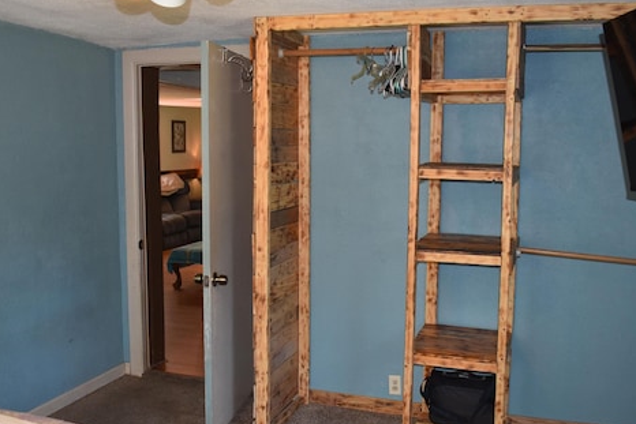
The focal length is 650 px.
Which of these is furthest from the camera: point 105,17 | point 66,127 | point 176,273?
point 176,273

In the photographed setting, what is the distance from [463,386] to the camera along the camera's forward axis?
3.14 metres

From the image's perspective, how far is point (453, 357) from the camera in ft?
9.90

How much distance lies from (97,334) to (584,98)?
3.10 m

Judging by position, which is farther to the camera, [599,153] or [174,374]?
[174,374]

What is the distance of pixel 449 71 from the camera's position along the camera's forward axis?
11.3ft

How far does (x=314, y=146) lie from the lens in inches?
145

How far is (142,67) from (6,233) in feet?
4.65

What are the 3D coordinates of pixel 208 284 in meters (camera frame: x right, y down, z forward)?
(-0.53, 0.35, 3.13)

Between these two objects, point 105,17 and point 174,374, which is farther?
point 174,374

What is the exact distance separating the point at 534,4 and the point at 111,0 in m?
1.83

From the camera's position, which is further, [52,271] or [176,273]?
[176,273]

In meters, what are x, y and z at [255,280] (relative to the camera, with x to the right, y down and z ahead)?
(-0.31, 0.34, 3.24)

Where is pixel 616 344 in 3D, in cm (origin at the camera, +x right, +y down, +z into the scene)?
(154, 68, 333)

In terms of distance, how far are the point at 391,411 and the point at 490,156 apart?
154 centimetres

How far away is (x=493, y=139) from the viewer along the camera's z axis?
341 cm

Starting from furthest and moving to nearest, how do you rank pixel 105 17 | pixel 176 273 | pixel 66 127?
pixel 176 273
pixel 66 127
pixel 105 17

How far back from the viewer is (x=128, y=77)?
4.04 meters

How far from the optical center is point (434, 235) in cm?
345

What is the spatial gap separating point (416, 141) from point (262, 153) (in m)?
0.75

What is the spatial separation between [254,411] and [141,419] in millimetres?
728

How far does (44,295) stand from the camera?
11.6 feet

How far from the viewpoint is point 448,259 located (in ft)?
9.83
